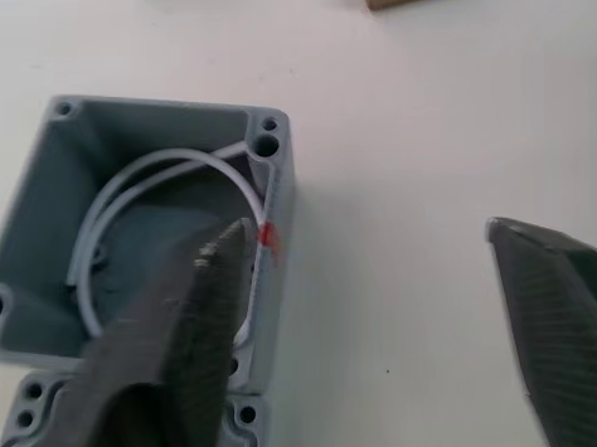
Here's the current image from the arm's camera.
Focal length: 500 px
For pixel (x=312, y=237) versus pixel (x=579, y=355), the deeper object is pixel (x=312, y=237).
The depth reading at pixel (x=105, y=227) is 6.5 inches.
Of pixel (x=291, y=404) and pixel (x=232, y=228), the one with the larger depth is pixel (x=291, y=404).
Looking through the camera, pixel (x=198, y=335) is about 2.7 inches away.
